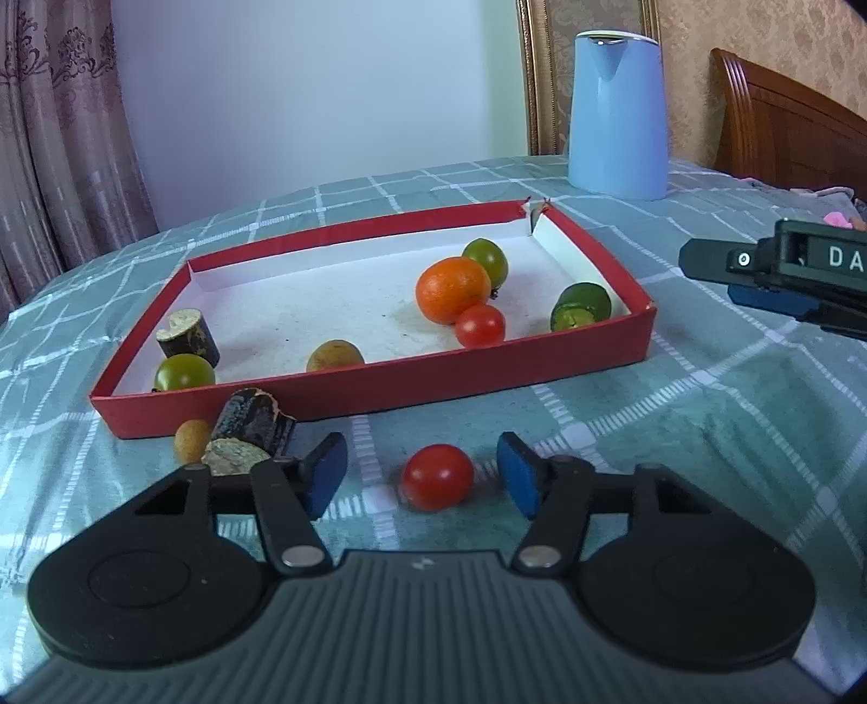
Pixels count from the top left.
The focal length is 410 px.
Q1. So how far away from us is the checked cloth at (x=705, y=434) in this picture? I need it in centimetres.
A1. approximately 14.9 cm

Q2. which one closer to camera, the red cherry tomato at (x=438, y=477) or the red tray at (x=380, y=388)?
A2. the red cherry tomato

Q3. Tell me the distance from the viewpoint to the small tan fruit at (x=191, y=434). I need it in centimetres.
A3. approximately 15.9 cm

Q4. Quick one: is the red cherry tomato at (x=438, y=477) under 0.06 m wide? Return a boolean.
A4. true

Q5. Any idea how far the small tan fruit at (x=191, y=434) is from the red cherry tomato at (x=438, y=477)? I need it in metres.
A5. approximately 0.112 m

